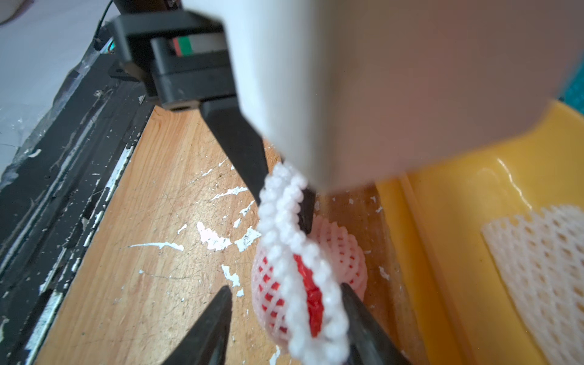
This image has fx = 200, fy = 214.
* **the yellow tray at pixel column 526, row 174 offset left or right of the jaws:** 23.4 cm to the right.
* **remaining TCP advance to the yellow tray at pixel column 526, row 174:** 11.9 cm.
